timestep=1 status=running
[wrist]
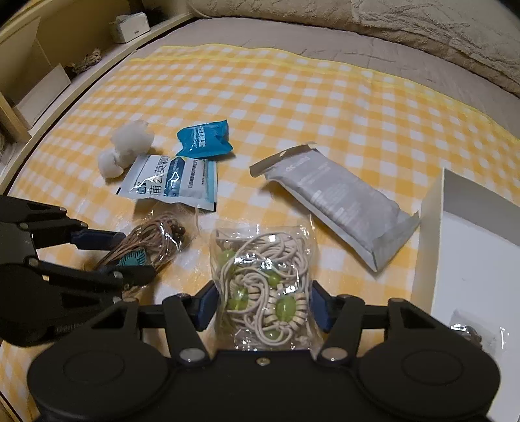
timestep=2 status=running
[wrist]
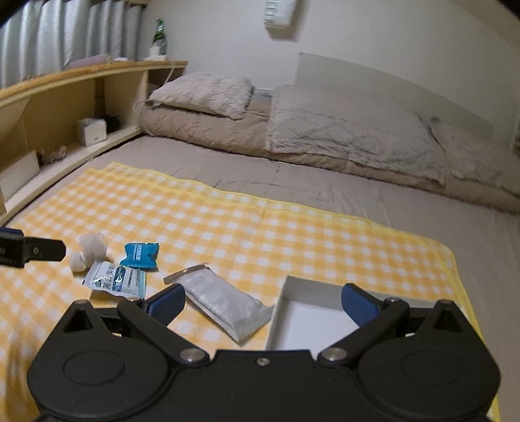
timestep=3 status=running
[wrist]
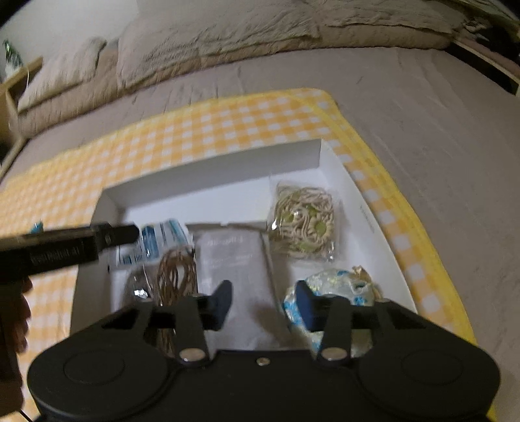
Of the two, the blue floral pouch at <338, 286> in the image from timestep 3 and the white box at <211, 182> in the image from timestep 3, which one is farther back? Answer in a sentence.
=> The white box is deeper.
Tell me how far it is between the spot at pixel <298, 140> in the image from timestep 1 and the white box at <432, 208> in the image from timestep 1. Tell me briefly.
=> Around 16.2cm.
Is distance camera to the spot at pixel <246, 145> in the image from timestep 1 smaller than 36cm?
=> Yes
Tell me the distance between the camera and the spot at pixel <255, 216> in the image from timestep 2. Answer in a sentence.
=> The spot at pixel <255, 216> in the image from timestep 2 sits about 51.4cm away.
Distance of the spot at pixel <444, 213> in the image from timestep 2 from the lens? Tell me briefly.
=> About 64.2cm from the camera.
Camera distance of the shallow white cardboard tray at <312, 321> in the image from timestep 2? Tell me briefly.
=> About 31.5cm from the camera.
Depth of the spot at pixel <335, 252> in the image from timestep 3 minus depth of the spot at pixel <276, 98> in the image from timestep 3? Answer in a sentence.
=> That's about -21.9cm.
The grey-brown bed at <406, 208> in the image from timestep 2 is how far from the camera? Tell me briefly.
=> Looks like 63.9cm.
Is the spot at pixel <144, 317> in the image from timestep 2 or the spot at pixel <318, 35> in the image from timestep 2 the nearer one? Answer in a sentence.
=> The closer one is the spot at pixel <144, 317> in the image from timestep 2.
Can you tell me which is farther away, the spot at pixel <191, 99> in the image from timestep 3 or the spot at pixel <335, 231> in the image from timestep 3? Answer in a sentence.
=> The spot at pixel <191, 99> in the image from timestep 3 is further away.
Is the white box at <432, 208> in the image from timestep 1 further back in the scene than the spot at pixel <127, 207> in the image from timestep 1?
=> No
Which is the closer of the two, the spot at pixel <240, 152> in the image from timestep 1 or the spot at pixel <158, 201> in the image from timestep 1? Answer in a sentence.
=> That would be the spot at pixel <158, 201> in the image from timestep 1.
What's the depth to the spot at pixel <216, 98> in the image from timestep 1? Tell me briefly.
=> Looks like 31.0cm.
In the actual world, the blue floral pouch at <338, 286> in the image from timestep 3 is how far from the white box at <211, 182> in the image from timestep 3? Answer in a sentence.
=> It's about 21.6cm.
